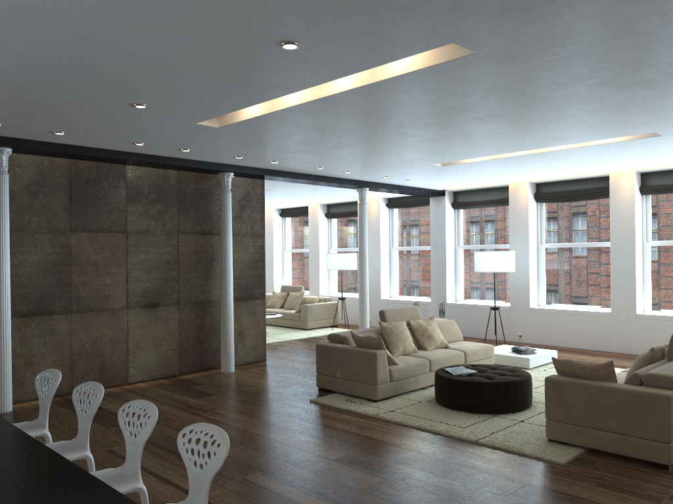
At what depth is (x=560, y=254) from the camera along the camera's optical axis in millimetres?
10703

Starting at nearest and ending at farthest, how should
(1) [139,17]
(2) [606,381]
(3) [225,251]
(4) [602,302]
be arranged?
1. (1) [139,17]
2. (2) [606,381]
3. (3) [225,251]
4. (4) [602,302]

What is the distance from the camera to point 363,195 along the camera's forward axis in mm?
10534

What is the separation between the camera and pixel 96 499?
2.28 meters

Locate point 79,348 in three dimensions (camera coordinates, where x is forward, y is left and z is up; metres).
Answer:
(7.23, 3.18, -1.20)

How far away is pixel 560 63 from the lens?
4.05 m

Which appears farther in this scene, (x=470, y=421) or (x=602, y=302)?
(x=602, y=302)

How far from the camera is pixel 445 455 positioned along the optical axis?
484 centimetres

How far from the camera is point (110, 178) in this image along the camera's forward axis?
7.52m

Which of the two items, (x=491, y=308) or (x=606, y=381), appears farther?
(x=491, y=308)

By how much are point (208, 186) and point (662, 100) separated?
588 cm

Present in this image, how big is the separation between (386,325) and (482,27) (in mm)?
4728

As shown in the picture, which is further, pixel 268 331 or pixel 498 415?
pixel 268 331

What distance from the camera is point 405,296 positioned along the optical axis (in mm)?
13189

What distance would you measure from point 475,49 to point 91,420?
347 cm

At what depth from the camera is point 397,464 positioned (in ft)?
15.2

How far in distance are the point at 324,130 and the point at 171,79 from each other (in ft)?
6.94

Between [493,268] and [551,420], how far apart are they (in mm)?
5080

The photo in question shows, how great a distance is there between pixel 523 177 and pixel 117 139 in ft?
22.0

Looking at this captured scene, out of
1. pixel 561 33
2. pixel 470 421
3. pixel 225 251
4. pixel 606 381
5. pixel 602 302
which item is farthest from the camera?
pixel 602 302

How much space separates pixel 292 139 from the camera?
21.6 feet

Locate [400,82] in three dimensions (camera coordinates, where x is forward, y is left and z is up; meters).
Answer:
(4.46, -0.49, 1.30)

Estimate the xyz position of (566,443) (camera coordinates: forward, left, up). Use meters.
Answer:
(5.05, -2.00, -1.66)
